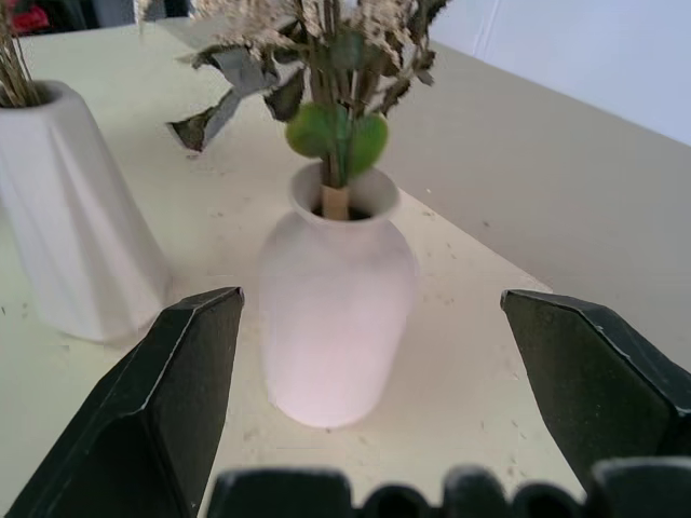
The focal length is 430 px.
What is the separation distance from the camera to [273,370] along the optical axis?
22.6cm

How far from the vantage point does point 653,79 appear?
0.556 meters

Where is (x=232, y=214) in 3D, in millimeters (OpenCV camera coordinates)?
(-94, -37, 370)

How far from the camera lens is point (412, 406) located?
0.256m

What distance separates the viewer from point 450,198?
42.3 centimetres

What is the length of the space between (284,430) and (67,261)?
14.9cm

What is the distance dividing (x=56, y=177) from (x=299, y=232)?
0.406ft

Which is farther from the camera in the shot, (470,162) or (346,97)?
(470,162)

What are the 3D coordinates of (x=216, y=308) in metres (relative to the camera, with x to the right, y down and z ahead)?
(-0.024, 0.010, 0.083)

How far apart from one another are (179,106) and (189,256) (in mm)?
257

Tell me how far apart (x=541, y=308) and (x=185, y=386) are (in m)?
0.069

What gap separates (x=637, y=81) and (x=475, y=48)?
0.258 metres

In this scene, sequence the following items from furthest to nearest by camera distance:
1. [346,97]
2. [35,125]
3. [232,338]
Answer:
[35,125] > [346,97] > [232,338]

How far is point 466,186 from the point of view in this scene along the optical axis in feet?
1.444

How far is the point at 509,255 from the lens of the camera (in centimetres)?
36.8

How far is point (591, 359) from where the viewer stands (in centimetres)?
7.2

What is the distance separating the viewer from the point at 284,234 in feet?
0.599

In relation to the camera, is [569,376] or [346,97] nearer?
[569,376]

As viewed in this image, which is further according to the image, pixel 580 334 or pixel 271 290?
pixel 271 290

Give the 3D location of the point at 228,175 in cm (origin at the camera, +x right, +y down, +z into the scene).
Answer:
(-10.9, -7.8, 41.0)

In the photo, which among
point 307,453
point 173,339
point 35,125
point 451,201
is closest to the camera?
point 173,339

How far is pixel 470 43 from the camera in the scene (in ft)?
2.389

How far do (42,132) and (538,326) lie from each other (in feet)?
0.697
